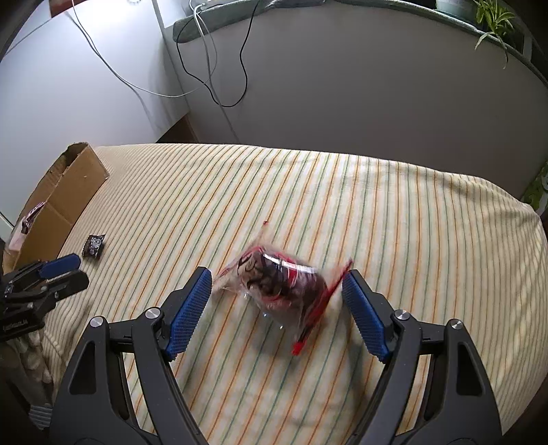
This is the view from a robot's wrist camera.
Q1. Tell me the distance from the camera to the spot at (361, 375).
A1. Around 85 millimetres.

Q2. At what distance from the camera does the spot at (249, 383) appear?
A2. I'd say 92 millimetres.

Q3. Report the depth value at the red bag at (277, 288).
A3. Estimated at 92 millimetres.

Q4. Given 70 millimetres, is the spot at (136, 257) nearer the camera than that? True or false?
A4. false

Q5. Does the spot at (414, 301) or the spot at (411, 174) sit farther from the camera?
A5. I'd go with the spot at (411, 174).

